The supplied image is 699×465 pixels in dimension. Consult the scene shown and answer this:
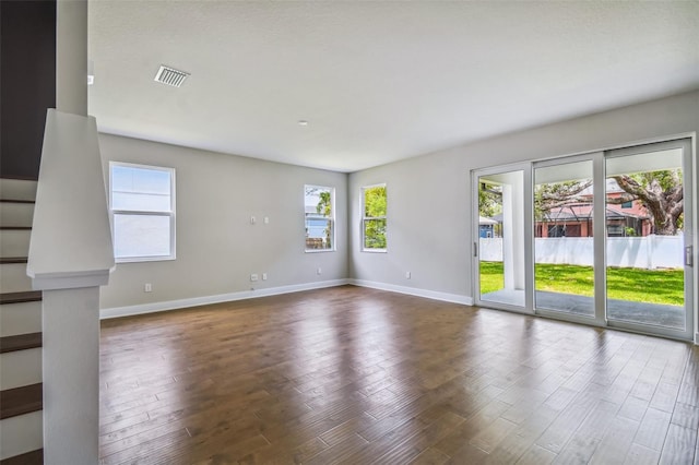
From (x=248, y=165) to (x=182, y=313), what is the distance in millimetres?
2882

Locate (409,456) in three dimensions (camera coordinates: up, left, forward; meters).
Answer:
(-1.21, -0.32, 1.68)

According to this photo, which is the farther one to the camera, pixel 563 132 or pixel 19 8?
pixel 563 132

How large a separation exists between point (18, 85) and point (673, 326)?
6.89 m

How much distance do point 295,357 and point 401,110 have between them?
9.95 feet

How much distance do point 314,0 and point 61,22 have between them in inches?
54.5

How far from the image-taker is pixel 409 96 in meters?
3.39

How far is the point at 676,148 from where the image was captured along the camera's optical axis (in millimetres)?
3531

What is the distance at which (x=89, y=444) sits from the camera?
125cm

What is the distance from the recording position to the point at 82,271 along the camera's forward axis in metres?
1.20

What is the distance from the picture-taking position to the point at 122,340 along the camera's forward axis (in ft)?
11.8

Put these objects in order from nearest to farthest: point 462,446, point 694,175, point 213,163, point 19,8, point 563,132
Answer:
point 462,446 < point 19,8 < point 694,175 < point 563,132 < point 213,163

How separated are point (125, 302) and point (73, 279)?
168 inches

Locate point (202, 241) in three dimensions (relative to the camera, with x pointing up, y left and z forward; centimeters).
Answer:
(-16, 255, 542)

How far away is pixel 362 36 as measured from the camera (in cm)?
237

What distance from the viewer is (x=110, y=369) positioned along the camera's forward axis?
2.82 metres

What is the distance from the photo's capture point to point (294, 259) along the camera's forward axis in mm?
6633

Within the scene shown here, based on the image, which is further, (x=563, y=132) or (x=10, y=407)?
(x=563, y=132)

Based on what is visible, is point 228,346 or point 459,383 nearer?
point 459,383

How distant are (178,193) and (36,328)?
3.98 meters

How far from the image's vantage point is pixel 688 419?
2014mm

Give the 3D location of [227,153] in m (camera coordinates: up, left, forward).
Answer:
(1.44, 2.22, 5.69)

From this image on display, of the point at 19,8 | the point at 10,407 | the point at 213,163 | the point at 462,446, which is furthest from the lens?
the point at 213,163
